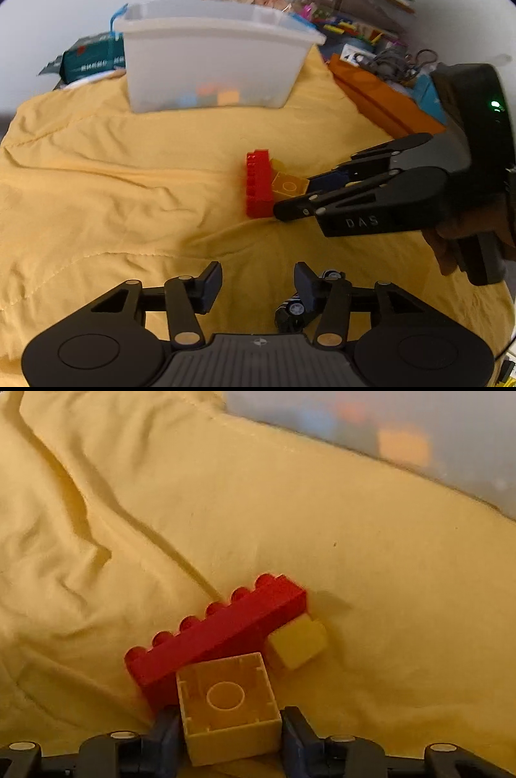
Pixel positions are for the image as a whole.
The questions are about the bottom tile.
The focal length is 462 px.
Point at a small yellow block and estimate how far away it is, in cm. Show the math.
Position in the image: (299, 643)
Opposite edges: (285, 624), (307, 662)
Size in pixels = √((307 − 285)² + (662 − 624)²) = 44 px
Physical size ≈ 1.7 cm
Distance = focal length × physical size / size in pixels = 462 × 1.7 / 44 = 17.8 cm
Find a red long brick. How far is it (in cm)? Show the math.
Position in the image: (218, 627)
Opposite edges: (138, 686), (303, 588)
Size in pixels = √((303 − 138)² + (686 − 588)²) = 192 px
Physical size ≈ 7.4 cm
Distance = focal length × physical size / size in pixels = 462 × 7.4 / 192 = 17.8 cm
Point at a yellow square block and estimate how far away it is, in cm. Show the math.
Position in the image: (228, 708)
Opposite edges: (219, 659), (238, 760)
Size in pixels = √((238 − 219)² + (760 − 659)²) = 103 px
Physical size ≈ 3.3 cm
Distance = focal length × physical size / size in pixels = 462 × 3.3 / 103 = 14.8 cm
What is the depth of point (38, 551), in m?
0.234
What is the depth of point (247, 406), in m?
0.296
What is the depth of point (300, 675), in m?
0.181
